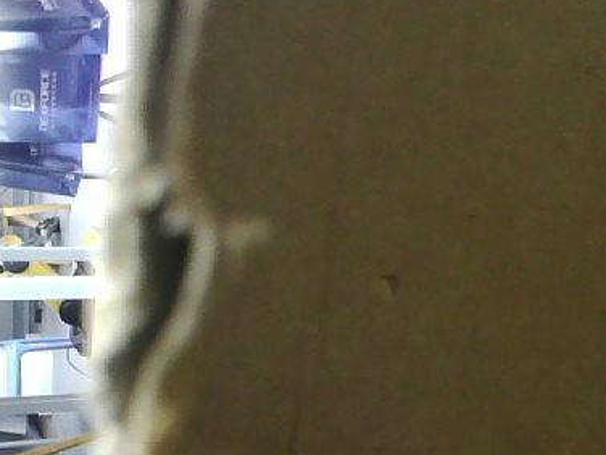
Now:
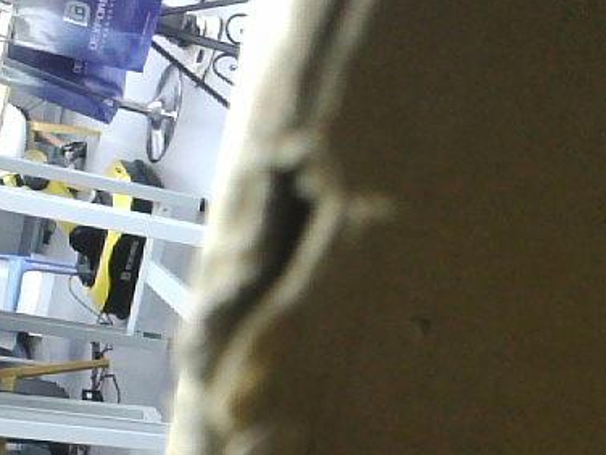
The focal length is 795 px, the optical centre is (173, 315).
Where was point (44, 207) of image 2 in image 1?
[28, 289]
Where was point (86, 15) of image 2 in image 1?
[31, 100]
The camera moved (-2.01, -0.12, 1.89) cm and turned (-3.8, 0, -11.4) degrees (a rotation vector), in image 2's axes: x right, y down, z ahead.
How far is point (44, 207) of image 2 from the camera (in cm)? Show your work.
Same point in image 1: (28, 289)
Lens distortion: small
Without the rotation = (28, 289) rotated by (3.8, 0, 11.4) degrees = (40, 208)
Shift in x = 40 − 44 = -4 px, too small to triangulate
Estimated depth ≈ 198.5 cm
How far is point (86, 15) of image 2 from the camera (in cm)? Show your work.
Same point in image 1: (31, 100)
Lens distortion: small
Without the rotation = (31, 100) rotated by (3.8, 0, 11.4) degrees = (80, 18)
Shift in x = 80 − 86 = -6 px, too small to triangulate
Estimated depth ≈ 226.3 cm
